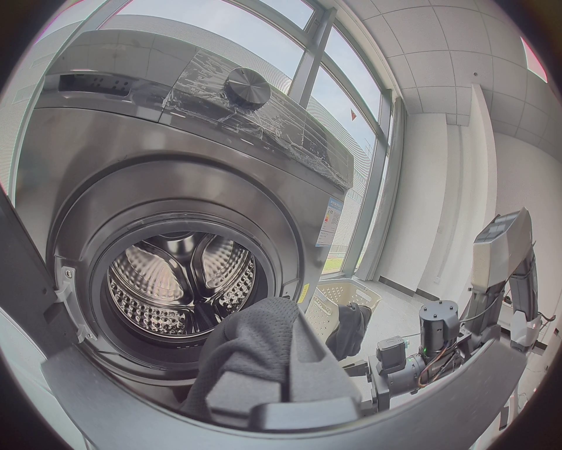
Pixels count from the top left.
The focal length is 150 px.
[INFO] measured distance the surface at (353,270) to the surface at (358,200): 2.9 feet
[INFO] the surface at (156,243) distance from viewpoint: 1.2 feet
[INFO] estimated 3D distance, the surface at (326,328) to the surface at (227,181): 2.2 feet
